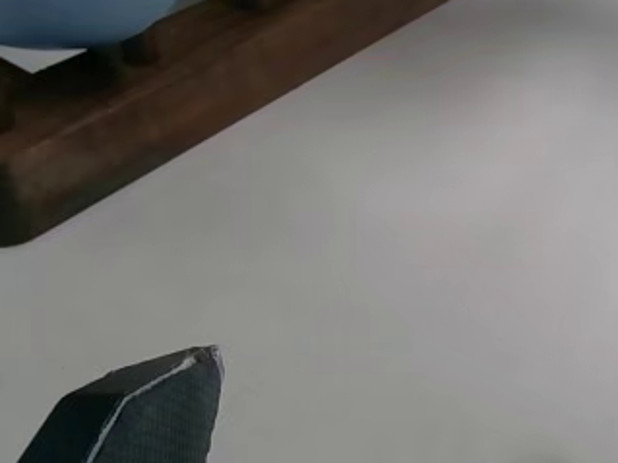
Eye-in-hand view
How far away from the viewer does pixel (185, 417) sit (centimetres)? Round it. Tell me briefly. Looks like 9 centimeters.
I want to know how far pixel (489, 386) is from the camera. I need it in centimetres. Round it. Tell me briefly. Close to 13 centimeters.
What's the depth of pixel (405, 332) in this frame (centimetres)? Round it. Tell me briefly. I'd say 14 centimeters.
